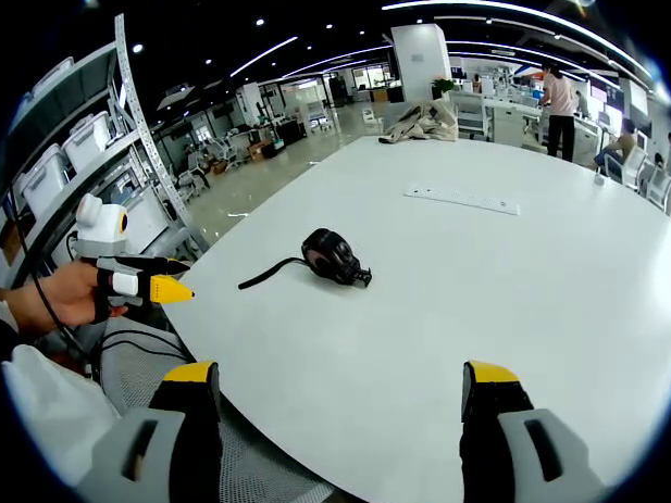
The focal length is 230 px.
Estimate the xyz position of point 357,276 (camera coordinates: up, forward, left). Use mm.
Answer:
(-40, 370, -35)

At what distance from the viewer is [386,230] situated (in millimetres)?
463

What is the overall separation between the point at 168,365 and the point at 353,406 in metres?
0.31

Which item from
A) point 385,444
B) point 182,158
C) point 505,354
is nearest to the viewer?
point 385,444

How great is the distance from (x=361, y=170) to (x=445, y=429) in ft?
2.44

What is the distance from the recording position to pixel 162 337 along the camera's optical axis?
34.6cm

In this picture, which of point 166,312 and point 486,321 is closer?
point 486,321

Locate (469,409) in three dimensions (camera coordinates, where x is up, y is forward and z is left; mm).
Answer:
(-64, 65, -54)

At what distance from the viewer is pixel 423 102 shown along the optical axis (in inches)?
39.63

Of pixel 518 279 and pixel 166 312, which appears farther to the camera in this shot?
pixel 166 312

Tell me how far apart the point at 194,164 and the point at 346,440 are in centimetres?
504.4

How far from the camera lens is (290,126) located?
14.891 feet

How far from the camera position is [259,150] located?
13.923ft

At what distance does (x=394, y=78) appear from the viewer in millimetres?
4533

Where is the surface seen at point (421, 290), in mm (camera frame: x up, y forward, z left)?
(-60, 333, -132)

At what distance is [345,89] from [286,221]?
6.25 meters

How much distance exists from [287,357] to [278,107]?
618.9 cm

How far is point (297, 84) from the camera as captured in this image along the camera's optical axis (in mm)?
4933

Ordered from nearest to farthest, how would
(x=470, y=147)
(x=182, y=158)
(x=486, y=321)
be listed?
(x=486, y=321), (x=470, y=147), (x=182, y=158)

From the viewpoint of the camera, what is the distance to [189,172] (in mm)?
3729

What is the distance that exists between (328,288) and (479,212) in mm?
366

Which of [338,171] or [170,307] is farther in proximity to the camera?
[338,171]

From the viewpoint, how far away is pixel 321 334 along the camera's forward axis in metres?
0.32
